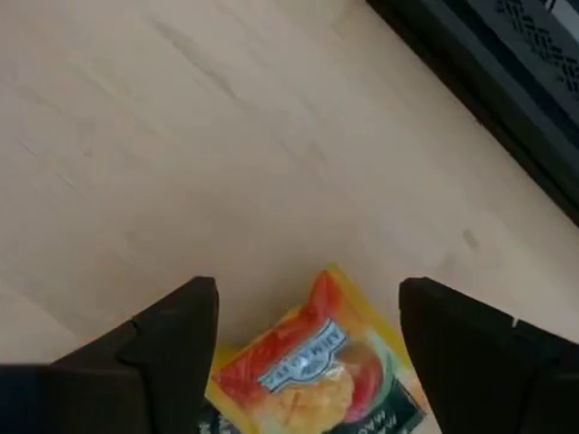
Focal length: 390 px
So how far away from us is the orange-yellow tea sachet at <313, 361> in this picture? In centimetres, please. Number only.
12.4

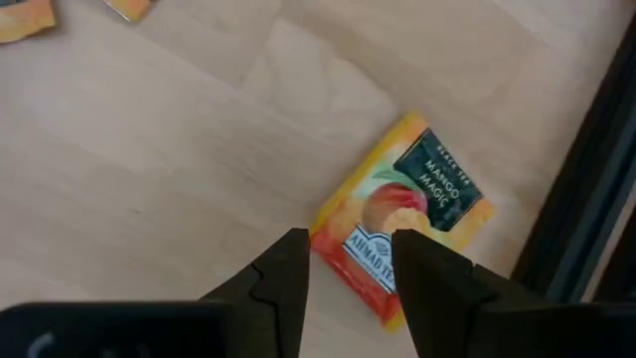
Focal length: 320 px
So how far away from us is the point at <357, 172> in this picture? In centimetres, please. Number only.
12.9

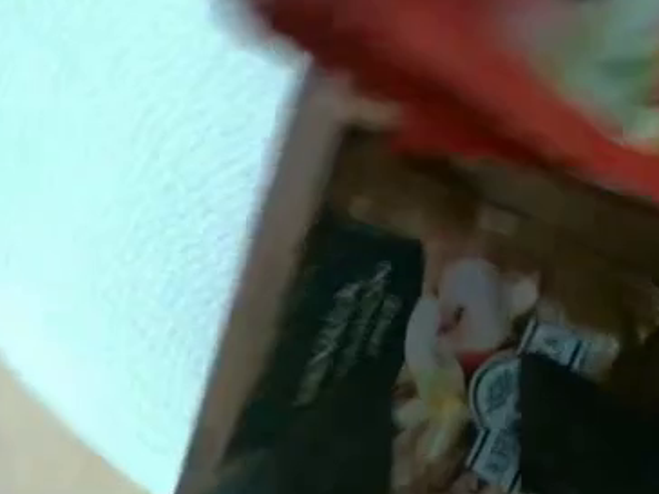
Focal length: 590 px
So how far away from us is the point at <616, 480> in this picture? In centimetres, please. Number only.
6.3

